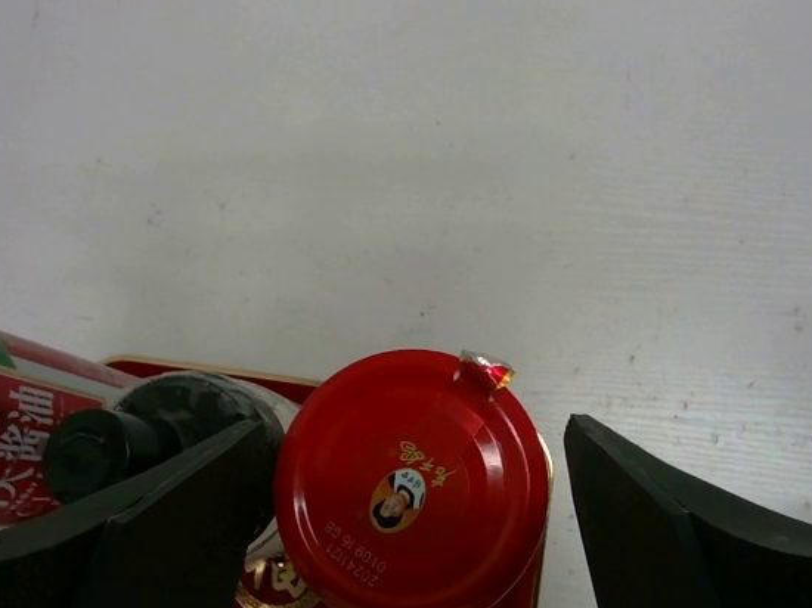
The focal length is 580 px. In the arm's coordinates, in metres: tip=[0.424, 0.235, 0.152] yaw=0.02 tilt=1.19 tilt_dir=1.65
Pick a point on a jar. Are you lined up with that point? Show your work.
Jar: at (409, 492)
Going straight down, the gripper lands at: (414, 431)
Gap right in the picture ≈ 0.002 m
Gap up in the picture ≈ -0.016 m
Picture right, in the arm's axes = (cos(yaw), sin(yaw)) = (cos(0.02), sin(0.02)) = (1.000, 0.020)
Picture up, in the arm's axes = (-sin(yaw), cos(yaw)) = (-0.020, 1.000)
Move = gap right * picture right + gap up * picture up = 0.002 * (1.000, 0.020) + (-0.016) * (-0.020, 1.000) = (0.002, -0.016) m
Goal = tip + move = (0.424, 0.235) + (0.002, -0.016) = (0.426, 0.219) m
Distance to move = sqrt(0.002^2 + (-0.016)^2) = 0.016 m
Lined up (within 0.02 m)? 0.016 < 0.02, so yes
